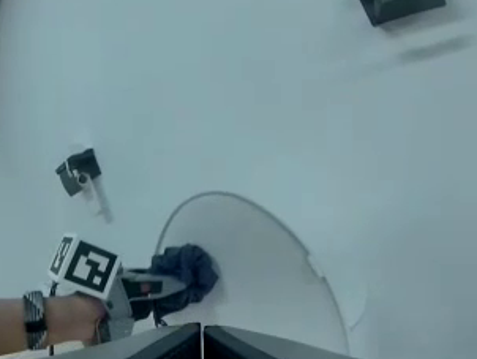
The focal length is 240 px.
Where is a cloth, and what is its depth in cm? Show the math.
Location: (188, 263)
Opposite edges: (167, 248), (190, 302)
Apparent span = √((190 − 167)² + (302 − 248)²) = 59 px
Physical span ≈ 9.2 cm
Distance = focal length × physical span ÷ apparent span = 240 × 9.2 ÷ 59 = 37.4 cm
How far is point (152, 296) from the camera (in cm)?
31.9
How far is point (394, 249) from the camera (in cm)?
45.4
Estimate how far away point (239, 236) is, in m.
0.329
